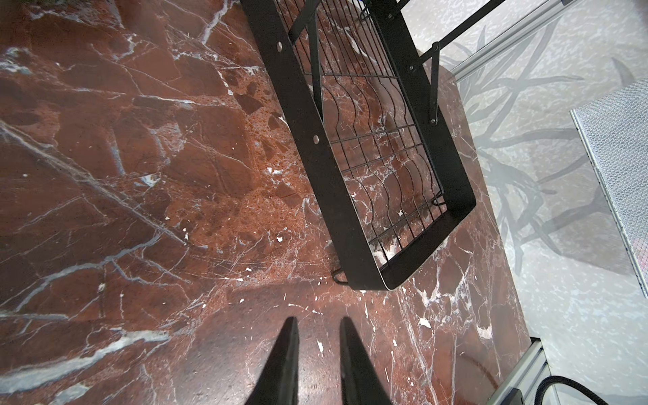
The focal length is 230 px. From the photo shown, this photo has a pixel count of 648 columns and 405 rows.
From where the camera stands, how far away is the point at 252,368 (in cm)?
19.8

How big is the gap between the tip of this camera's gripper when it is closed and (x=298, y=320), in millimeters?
153

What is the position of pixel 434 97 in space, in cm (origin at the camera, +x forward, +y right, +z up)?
(38.7, 19.1, 16.7)

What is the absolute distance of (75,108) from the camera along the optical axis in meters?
0.172

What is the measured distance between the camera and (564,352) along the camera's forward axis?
1.782 feet

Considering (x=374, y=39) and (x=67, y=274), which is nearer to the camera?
(x=67, y=274)

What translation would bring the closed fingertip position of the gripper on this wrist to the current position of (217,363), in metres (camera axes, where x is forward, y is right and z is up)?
(0.090, -0.086, -0.073)

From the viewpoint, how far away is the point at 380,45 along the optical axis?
0.457m

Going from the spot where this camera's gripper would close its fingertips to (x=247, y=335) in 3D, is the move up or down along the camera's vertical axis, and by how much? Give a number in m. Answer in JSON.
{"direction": "down", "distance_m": 0.062}

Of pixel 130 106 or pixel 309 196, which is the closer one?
pixel 130 106

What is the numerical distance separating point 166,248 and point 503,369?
24.02 inches

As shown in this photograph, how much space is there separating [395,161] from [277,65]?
0.816ft

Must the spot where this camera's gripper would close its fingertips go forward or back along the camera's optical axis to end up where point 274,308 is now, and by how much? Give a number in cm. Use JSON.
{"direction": "forward", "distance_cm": 12.6}

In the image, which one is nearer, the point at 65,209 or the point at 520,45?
the point at 65,209

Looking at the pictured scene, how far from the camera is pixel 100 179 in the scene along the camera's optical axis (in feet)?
0.560

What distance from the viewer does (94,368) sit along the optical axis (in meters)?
0.147

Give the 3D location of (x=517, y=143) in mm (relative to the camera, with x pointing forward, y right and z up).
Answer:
(617, 531, 148)

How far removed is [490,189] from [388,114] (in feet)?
1.507

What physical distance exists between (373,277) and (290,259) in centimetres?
8.7

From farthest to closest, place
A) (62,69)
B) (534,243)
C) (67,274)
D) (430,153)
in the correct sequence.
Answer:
1. (534,243)
2. (430,153)
3. (62,69)
4. (67,274)

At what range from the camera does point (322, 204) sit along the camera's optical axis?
24.3 centimetres

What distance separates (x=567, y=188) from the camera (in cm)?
54.2

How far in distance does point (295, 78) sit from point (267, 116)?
0.063m

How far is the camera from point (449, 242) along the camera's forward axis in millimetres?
439

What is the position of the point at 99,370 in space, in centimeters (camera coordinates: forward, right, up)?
(14.8, -14.6, -10.3)

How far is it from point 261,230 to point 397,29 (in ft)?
1.347

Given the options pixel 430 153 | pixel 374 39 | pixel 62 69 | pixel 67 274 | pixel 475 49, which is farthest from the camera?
pixel 475 49
